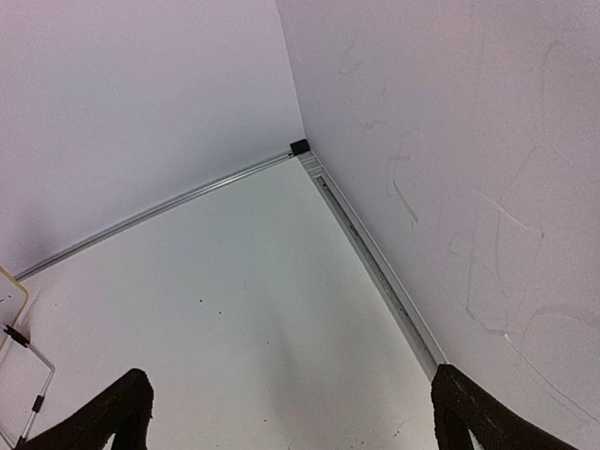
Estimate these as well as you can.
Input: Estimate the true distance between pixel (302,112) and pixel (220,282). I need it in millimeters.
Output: My estimate is 304 mm.
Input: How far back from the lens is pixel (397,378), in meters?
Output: The camera is 0.284 m from pixel (397,378).
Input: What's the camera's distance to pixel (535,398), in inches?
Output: Looks like 6.4 in.
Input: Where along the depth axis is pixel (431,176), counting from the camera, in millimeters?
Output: 238 mm or so.
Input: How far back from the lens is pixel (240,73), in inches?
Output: I'd say 17.7 in.
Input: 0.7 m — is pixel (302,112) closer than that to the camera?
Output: Yes
